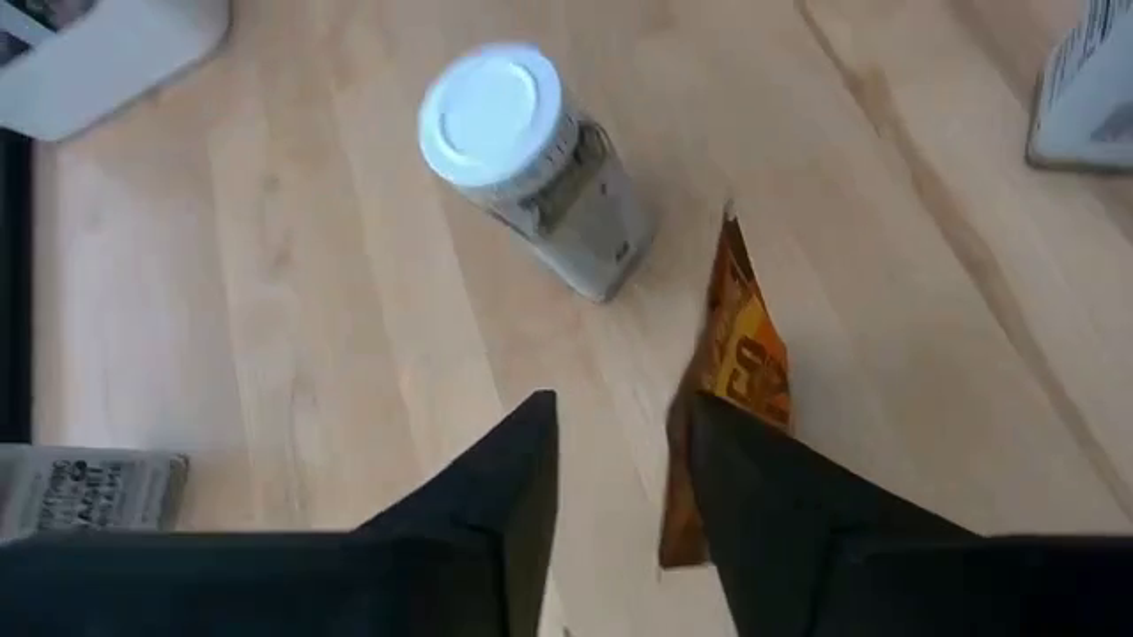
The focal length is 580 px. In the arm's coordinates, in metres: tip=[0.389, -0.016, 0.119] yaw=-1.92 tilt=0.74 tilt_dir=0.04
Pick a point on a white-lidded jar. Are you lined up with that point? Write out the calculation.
White-lidded jar: pixel (514, 147)
Going straight down, the gripper lands at: (701, 470)
Gap right in the picture ≈ -0.031 m
Gap up in the picture ≈ 0.076 m
Picture right, in the arm's axes = (cos(yaw), sin(yaw)) = (cos(-1.92), sin(-1.92)) = (-0.342, -0.940)
Picture up, in the arm's axes = (-sin(yaw), cos(yaw)) = (0.940, -0.342)
Move = gap right * picture right + gap up * picture up = -0.031 * (-0.342, -0.940) + 0.076 * (0.940, -0.342) = (0.082, 0.003) m
Goal = tip + move = (0.389, -0.016) + (0.082, 0.003) = (0.471, -0.013) m
Distance to move = sqrt(0.082^2 + 0.003^2) = 0.082 m
Lined up (within 0.02 m)? 0.082 >= 0.02, so no
